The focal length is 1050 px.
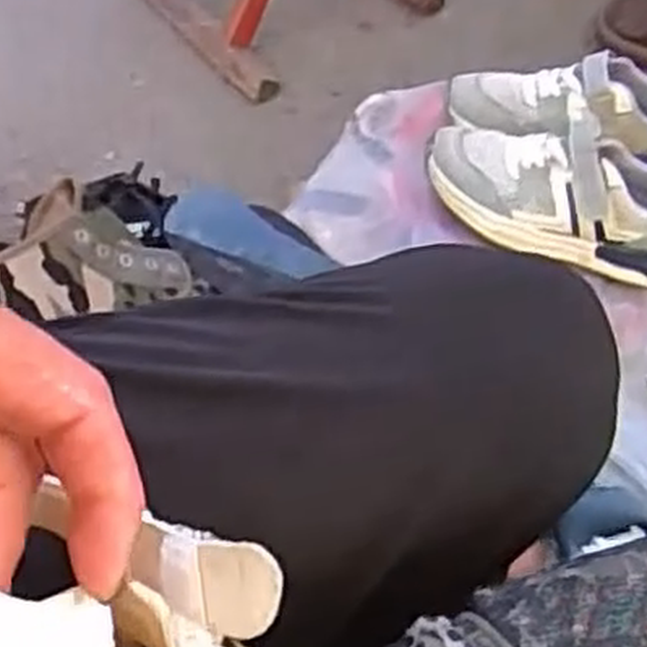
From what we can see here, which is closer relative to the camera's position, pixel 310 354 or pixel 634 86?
pixel 310 354

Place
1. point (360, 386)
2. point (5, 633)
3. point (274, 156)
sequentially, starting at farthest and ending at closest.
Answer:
point (274, 156)
point (360, 386)
point (5, 633)

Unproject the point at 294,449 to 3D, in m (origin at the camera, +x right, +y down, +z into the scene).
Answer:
(-0.009, 0.039, 0.318)

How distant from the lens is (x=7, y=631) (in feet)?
0.71

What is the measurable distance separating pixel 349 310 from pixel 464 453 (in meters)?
0.06

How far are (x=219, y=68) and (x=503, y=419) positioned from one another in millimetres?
948

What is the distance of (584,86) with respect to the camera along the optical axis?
0.87 metres

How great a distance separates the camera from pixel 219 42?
1212 mm

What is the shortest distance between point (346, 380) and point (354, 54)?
99.7 cm

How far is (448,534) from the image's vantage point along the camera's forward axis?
0.34 meters

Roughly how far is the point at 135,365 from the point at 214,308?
0.03m

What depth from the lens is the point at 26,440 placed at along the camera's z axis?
0.23 metres

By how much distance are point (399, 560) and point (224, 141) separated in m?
0.86

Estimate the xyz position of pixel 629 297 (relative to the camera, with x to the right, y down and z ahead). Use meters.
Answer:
(0.246, -0.021, 0.827)

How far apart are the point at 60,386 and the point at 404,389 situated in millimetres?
130

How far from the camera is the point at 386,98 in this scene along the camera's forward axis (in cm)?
97.6

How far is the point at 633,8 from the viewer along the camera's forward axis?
1.20 meters

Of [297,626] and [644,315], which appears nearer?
[297,626]

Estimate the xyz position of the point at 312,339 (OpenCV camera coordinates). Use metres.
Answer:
(-0.004, 0.005, 0.336)

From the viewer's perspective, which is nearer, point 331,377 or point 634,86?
point 331,377

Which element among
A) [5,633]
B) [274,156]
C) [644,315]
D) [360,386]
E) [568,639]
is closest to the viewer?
[5,633]

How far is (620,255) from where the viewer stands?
0.83 m

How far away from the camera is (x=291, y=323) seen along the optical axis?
340mm
